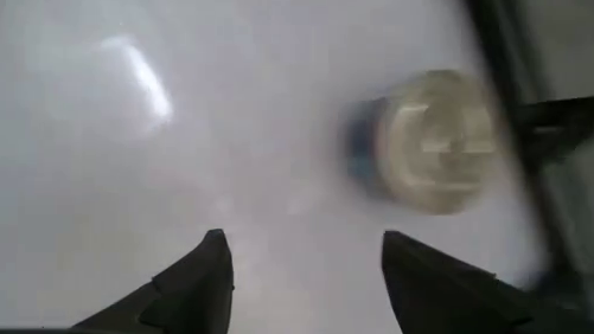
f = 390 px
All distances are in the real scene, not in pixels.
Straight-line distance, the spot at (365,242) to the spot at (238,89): 5.0 inches.
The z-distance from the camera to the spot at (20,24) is 6.9 inches.
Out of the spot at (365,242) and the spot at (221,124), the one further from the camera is the spot at (365,242).
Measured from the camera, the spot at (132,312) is 2.3 inches away.
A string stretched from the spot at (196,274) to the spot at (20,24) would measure 6.9 inches.
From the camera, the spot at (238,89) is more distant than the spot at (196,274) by 5.8 inches.
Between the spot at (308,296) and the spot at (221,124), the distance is 4.6 inches.
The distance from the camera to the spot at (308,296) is 9.2 inches.
